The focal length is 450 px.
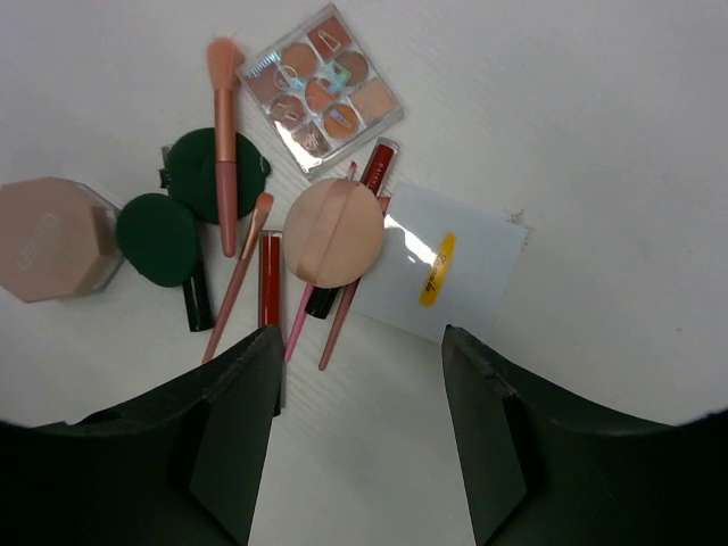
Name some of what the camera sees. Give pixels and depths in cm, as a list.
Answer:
- round peach puff (332, 233): 23.0 cm

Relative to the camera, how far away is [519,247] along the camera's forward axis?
239 mm

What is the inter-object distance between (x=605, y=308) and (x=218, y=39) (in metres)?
0.259

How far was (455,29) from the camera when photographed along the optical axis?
244 mm

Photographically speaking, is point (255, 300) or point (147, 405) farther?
point (255, 300)

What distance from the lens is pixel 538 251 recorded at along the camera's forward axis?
0.815 ft

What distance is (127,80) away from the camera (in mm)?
252

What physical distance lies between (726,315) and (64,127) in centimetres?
38.9

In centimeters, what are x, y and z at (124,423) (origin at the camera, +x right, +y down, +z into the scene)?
(-3.5, 2.3, 6.6)

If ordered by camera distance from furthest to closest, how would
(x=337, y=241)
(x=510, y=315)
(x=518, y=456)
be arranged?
(x=510, y=315)
(x=337, y=241)
(x=518, y=456)

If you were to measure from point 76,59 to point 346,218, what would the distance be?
0.182 m

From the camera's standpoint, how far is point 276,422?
25.9 centimetres

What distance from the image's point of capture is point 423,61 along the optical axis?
245 millimetres

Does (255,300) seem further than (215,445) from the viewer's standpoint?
Yes

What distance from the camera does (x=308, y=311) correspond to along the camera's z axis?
247mm

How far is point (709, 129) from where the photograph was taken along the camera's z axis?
0.242 m

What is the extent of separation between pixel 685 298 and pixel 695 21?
0.151 meters

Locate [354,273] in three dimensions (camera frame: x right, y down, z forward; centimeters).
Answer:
(-0.3, 0.1, 23.1)
